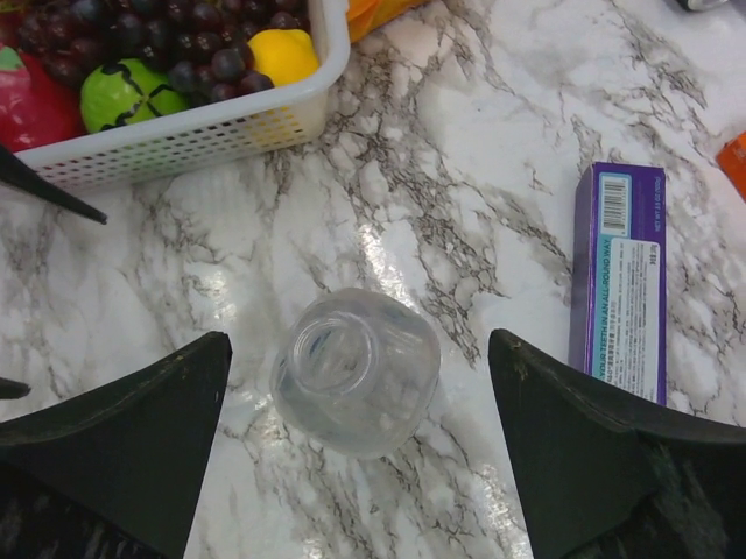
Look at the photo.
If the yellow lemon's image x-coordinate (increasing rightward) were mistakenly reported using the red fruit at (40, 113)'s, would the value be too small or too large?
too small
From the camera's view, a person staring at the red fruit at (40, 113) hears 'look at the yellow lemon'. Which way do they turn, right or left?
right
